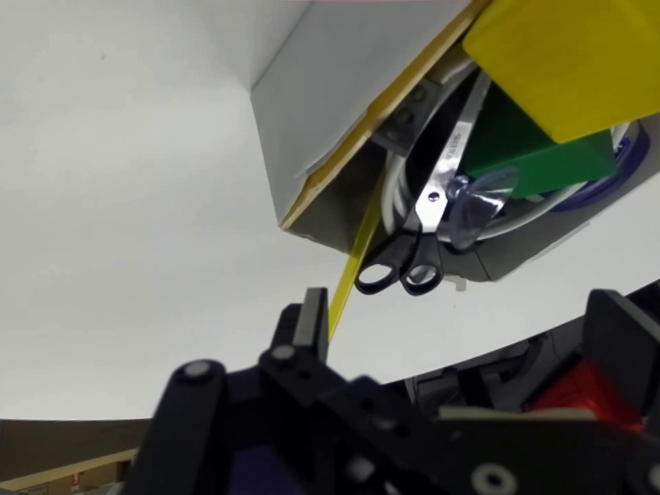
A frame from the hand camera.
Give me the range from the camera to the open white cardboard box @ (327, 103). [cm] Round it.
20 centimetres
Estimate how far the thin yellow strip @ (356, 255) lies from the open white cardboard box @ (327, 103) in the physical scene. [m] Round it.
0.08 metres
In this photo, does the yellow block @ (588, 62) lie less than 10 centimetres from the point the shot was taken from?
Nope
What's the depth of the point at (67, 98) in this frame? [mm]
251 millimetres
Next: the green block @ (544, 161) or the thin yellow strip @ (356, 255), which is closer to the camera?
The green block
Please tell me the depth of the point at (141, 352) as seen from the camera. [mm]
488 millimetres
